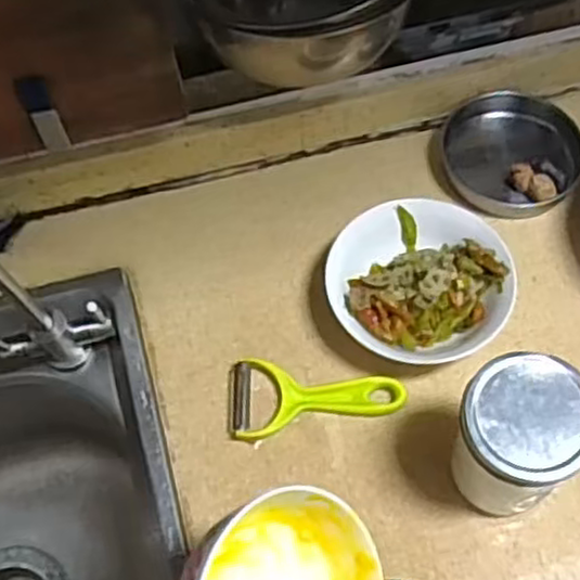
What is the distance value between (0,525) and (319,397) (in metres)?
0.373

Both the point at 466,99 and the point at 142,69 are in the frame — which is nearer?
the point at 142,69

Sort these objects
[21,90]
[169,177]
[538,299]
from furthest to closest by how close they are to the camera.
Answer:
[169,177], [538,299], [21,90]

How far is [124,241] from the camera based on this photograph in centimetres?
72.0

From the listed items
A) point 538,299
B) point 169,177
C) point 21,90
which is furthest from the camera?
point 169,177

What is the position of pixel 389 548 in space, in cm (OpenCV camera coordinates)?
(7.4, 19.1, 56.0)

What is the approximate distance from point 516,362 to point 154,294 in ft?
1.070

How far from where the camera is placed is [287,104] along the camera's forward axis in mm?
713

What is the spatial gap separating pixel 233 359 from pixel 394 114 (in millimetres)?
278

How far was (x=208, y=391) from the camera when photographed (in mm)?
630

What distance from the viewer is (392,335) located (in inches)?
24.18

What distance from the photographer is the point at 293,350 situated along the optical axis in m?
0.647

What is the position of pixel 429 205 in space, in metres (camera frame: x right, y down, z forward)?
(0.119, -0.071, 0.655)

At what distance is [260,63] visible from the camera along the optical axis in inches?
25.08

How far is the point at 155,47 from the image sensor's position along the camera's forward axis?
54.9 centimetres

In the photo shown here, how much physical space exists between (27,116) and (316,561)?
1.213ft

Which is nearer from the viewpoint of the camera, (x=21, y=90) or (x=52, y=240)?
(x=21, y=90)

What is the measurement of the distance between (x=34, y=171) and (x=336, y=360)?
0.305 m

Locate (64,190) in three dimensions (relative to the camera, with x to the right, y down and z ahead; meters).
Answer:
(-0.198, -0.087, 0.714)

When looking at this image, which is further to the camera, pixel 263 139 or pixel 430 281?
pixel 263 139

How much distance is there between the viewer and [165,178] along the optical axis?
731 mm

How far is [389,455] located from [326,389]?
72 millimetres

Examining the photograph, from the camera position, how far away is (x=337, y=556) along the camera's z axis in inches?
17.34
